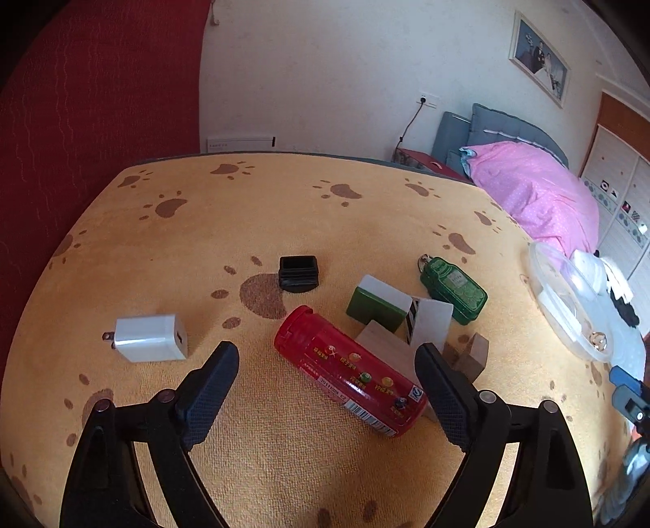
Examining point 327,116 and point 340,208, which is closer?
point 340,208

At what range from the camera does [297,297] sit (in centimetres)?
18.7

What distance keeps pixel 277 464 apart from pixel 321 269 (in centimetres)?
15.2

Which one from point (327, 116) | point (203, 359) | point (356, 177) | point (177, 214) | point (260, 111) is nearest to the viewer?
point (203, 359)

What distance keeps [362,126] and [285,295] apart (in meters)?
1.525

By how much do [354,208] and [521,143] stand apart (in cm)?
186.5

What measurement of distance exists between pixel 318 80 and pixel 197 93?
675 millimetres

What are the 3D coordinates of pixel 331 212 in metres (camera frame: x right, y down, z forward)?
(0.007, -0.071, 0.276)

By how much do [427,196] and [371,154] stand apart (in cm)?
131.8

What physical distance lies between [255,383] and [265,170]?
29.5cm

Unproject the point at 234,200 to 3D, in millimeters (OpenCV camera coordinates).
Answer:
(-105, -87, 266)

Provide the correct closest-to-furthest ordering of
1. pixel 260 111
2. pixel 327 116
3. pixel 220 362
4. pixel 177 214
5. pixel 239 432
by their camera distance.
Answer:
1. pixel 220 362
2. pixel 239 432
3. pixel 177 214
4. pixel 260 111
5. pixel 327 116

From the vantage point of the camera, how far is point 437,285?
20.1 cm

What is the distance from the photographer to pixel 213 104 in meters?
1.063

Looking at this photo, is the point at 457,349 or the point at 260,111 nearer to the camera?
the point at 457,349

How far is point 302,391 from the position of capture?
0.138 meters

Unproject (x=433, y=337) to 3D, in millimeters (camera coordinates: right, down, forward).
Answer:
(78, 45, 166)

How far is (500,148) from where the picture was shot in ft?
4.011

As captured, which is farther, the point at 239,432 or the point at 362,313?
the point at 362,313

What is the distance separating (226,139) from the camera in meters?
1.241

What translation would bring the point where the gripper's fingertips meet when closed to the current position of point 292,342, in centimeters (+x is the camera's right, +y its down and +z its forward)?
(-1.8, 0.2, 0.3)

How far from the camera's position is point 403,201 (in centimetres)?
33.3

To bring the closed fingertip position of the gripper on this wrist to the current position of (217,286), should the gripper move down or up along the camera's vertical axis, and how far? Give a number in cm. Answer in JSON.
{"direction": "up", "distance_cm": 2.6}

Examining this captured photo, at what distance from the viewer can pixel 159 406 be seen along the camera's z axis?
0.198 feet

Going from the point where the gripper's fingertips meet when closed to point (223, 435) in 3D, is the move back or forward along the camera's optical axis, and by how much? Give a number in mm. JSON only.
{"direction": "back", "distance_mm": 21}

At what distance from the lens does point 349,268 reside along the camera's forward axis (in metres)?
0.219

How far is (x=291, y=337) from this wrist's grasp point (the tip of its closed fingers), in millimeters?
19
